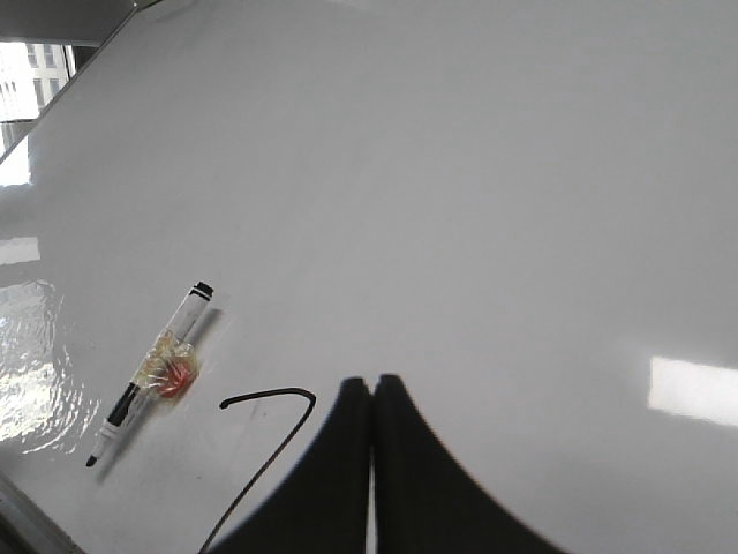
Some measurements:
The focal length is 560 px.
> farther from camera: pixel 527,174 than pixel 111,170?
No
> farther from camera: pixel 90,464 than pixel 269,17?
No
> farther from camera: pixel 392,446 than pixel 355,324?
No
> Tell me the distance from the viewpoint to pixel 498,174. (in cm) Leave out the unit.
34.1
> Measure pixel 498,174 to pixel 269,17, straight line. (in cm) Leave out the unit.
38.9
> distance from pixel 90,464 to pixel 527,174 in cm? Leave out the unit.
32.7
